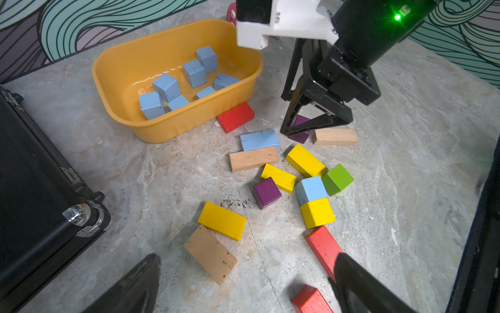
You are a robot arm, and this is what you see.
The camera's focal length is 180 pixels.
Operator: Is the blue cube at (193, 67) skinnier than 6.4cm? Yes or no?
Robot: yes
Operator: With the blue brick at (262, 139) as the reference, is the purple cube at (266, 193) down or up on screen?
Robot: down
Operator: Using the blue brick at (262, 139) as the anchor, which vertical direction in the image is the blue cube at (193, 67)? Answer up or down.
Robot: up
